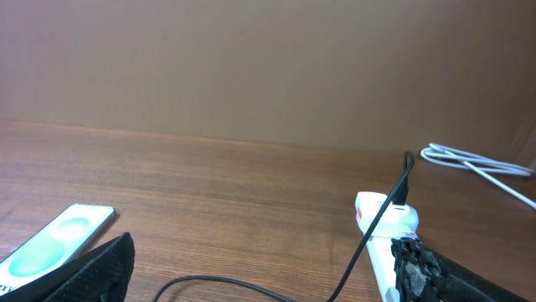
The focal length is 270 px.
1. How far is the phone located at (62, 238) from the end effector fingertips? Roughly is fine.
35 centimeters
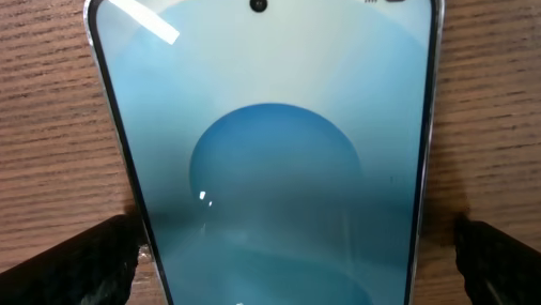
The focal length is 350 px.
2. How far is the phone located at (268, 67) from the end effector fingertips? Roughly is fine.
5 centimeters
